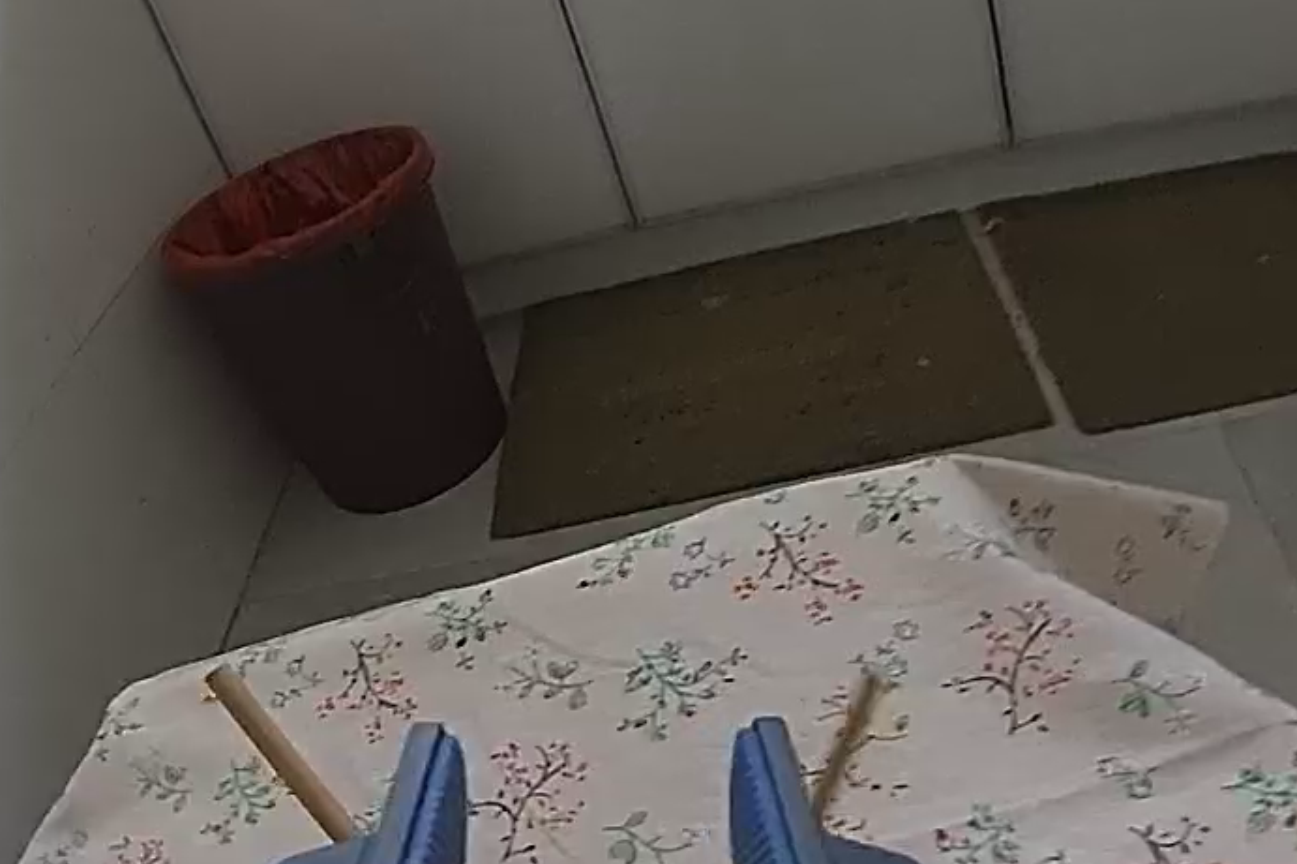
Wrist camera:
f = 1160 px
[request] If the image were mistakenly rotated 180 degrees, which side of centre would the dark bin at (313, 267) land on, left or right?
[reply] right
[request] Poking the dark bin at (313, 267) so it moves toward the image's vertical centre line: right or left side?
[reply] left
